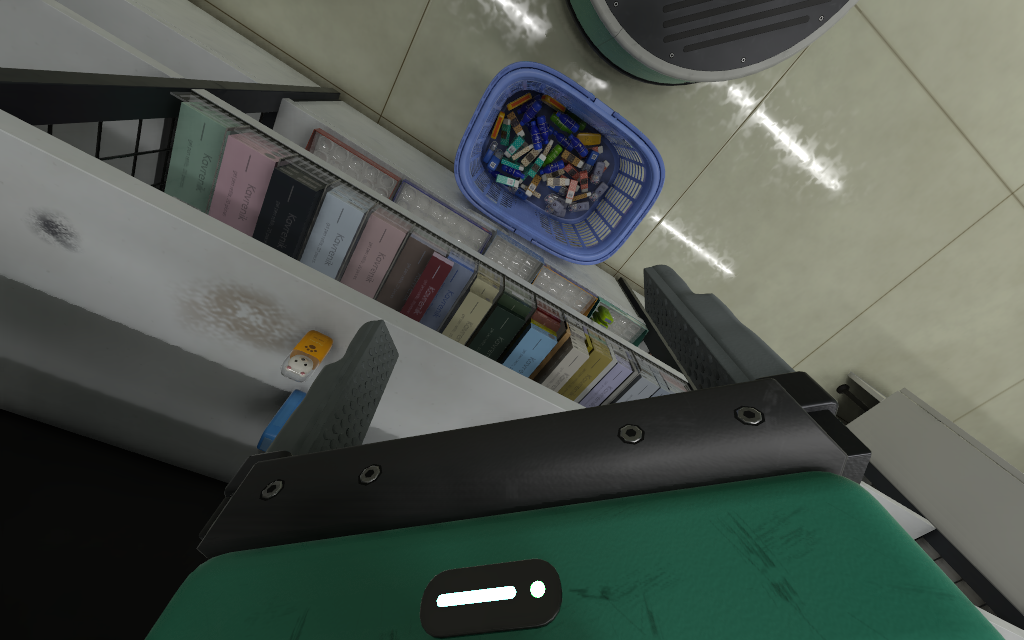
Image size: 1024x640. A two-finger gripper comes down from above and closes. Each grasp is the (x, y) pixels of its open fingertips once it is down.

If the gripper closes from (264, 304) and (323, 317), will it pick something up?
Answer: No

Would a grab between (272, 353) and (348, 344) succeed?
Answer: Yes

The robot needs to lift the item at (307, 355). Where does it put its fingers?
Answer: [[296, 331], [326, 368]]

